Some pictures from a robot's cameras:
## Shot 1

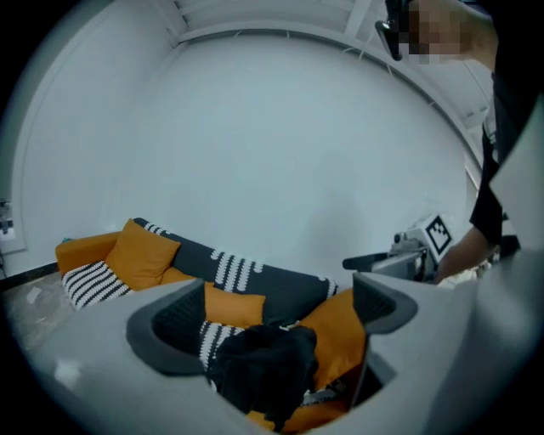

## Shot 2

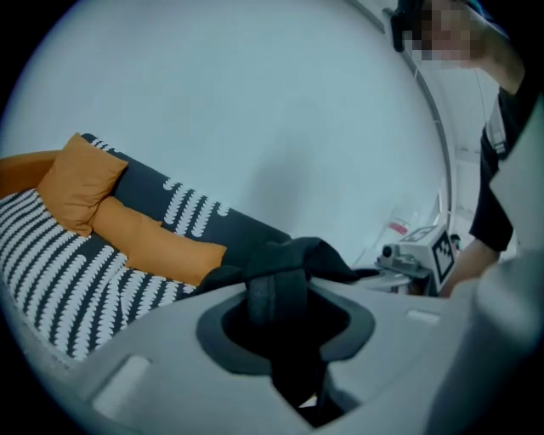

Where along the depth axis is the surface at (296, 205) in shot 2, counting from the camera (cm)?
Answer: About 69.1 centimeters.
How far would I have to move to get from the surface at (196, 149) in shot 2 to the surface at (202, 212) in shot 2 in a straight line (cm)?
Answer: That's roughly 28.1 centimeters.
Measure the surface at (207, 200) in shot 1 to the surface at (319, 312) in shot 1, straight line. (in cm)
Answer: approx 91.3 centimeters
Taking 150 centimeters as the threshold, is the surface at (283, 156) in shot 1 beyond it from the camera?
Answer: Nope
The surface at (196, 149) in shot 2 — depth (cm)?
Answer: About 47.9 centimeters from the camera.
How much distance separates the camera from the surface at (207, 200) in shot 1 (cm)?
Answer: I'd estimate 74.1 centimeters.
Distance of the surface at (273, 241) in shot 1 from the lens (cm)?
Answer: The depth is 75.0 centimeters.
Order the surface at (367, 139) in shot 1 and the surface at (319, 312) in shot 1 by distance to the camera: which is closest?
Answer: That would be the surface at (319, 312) in shot 1.
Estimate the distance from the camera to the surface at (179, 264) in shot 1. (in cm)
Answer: Somewhere near 63.7 centimeters.
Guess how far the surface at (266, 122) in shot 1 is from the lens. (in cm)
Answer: It's 72.5 centimeters away.
